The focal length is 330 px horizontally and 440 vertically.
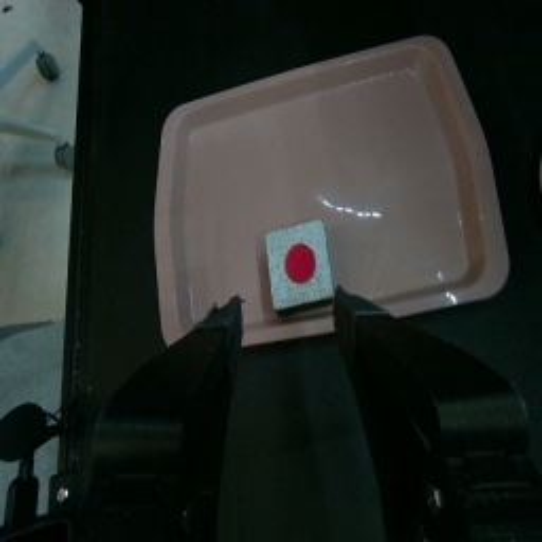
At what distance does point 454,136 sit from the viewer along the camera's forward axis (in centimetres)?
22.6

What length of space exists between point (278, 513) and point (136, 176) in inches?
8.32

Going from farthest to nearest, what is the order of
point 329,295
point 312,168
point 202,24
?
point 202,24 > point 312,168 > point 329,295

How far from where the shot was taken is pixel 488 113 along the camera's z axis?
0.769 feet

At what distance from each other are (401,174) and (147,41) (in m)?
0.249

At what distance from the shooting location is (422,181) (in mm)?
226

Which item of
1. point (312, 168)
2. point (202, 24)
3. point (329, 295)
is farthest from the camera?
point (202, 24)

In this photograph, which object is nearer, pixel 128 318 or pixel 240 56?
pixel 128 318

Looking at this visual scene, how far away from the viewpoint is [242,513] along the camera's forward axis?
19.0 centimetres

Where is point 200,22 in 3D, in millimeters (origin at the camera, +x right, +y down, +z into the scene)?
(-68, -173, 307)

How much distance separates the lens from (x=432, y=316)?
0.203m

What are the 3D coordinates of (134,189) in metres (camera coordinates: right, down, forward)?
(-0.110, -0.048, 0.264)

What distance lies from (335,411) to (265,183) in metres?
0.128

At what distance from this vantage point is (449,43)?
0.256m

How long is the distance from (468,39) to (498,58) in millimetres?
24

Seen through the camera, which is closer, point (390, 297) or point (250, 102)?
point (390, 297)

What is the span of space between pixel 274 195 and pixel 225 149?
0.051 m

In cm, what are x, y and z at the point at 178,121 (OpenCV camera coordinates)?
(-7.3, -8.6, 25.8)

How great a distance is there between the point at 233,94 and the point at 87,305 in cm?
16.2

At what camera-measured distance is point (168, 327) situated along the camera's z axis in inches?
8.42

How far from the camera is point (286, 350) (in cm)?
21.1

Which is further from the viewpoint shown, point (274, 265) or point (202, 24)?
point (202, 24)

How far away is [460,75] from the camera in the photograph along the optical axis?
24.6 cm
